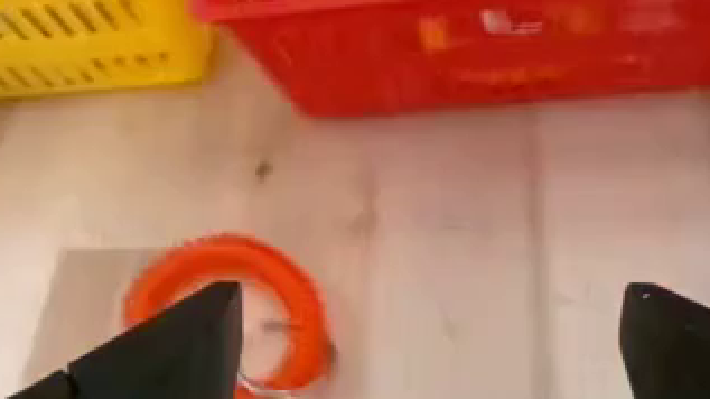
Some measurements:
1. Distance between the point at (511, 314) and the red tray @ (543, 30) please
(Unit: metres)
0.07m.
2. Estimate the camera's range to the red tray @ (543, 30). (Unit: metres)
0.17m.
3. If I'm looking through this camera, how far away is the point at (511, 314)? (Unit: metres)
0.17m.
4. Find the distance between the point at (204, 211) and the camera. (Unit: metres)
0.20m.
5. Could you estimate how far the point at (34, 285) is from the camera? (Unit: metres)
0.20m.
